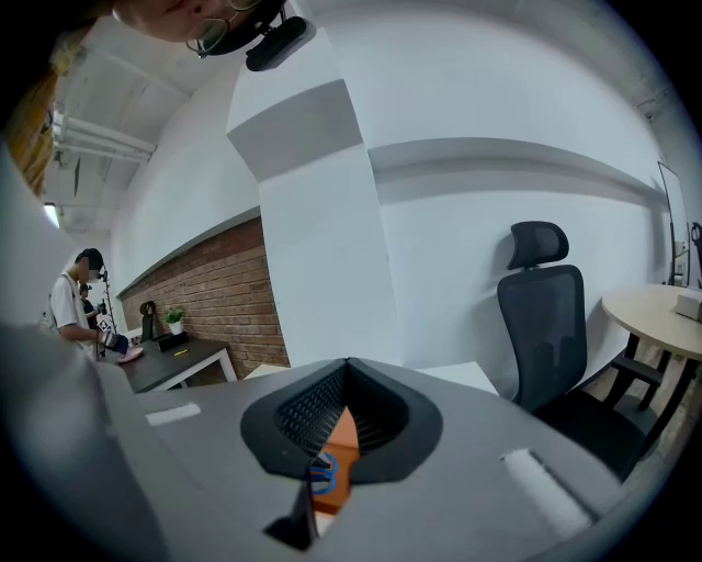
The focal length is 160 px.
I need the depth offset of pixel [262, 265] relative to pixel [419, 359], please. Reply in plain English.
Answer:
Approximately 12.4 centimetres.
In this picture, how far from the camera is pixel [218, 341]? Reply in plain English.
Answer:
91.2 centimetres, roughly.
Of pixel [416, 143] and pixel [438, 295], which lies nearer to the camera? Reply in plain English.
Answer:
Pixel [416, 143], it seems.
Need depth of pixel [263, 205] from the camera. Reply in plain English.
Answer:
52.6 centimetres from the camera.
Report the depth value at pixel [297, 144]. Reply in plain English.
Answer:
It's about 42.4 centimetres away.
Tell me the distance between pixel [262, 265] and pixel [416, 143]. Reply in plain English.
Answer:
Straight line: 83.3 centimetres.
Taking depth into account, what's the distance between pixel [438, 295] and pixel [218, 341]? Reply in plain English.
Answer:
Best guess: 135.2 centimetres.
